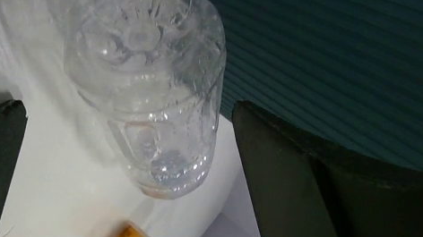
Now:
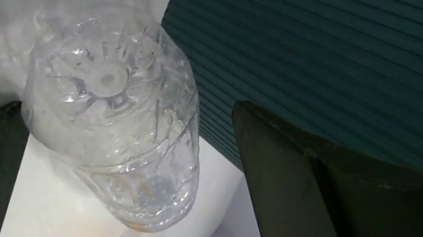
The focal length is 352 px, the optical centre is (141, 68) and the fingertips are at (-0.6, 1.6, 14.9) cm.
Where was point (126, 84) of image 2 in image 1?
[158, 41]
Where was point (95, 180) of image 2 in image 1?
[127, 132]
